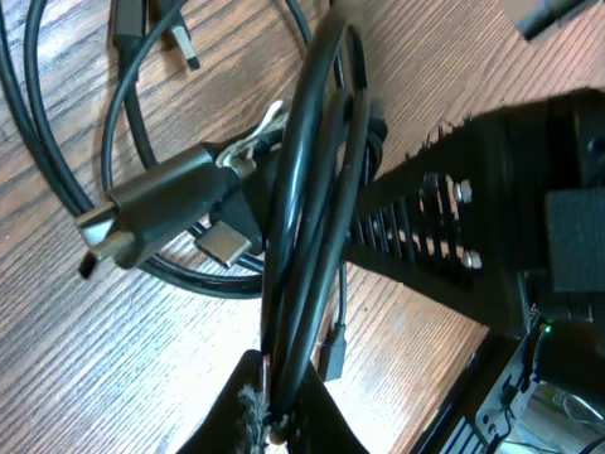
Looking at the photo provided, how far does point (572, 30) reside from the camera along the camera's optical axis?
34.7 centimetres

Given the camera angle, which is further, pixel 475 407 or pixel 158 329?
pixel 475 407

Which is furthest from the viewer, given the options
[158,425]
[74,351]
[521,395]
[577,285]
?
[521,395]

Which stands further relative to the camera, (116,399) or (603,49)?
(603,49)

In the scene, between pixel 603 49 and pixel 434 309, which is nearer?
pixel 434 309

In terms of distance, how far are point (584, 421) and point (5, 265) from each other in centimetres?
38.0

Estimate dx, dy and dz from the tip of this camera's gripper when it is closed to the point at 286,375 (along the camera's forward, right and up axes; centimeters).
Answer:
(-1.5, 0.2, 0.5)

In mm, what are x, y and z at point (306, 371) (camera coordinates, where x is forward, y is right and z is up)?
(82, 1, -29)

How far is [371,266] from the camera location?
0.524 feet

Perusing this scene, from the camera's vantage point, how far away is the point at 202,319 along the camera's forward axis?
19.8 cm

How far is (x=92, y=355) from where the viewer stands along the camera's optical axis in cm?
17.0

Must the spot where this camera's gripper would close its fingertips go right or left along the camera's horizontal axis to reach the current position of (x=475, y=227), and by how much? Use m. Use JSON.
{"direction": "right", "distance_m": 0.056}

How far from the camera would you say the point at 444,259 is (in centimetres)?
13.8

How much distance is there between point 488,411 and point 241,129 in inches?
11.92

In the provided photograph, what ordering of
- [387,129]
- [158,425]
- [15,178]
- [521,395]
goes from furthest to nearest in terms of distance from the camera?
[521,395]
[387,129]
[158,425]
[15,178]

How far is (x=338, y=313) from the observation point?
0.247 m

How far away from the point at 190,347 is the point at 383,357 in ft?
0.480

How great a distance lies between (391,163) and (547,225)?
15.1 cm

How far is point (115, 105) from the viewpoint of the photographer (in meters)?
0.151

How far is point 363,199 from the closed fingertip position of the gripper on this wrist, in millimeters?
78

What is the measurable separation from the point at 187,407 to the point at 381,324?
13.7cm

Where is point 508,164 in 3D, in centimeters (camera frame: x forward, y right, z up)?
(11.2, 5.5, 1.7)

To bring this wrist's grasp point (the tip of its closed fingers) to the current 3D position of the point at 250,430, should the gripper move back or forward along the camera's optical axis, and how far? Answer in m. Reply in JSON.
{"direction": "back", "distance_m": 0.035}

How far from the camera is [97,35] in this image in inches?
5.83

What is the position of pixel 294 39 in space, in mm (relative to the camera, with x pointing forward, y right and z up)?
(198, -4, 90)

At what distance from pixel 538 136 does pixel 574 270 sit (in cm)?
3.5

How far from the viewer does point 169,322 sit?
18.8cm
